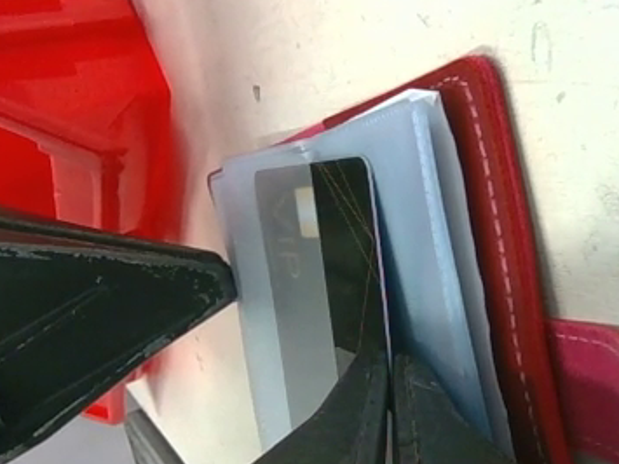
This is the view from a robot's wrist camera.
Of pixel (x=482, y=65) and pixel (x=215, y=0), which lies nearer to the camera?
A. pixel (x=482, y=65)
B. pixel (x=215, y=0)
A.
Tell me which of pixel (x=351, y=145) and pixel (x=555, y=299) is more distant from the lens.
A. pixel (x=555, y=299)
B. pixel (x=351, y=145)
B.
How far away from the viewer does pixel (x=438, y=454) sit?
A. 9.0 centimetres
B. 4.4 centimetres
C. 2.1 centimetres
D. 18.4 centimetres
A.
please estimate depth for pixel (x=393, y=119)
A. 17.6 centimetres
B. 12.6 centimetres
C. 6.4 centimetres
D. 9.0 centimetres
B.
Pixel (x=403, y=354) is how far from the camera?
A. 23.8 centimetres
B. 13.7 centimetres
B.
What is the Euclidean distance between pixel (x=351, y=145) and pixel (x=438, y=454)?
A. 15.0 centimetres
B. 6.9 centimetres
B.
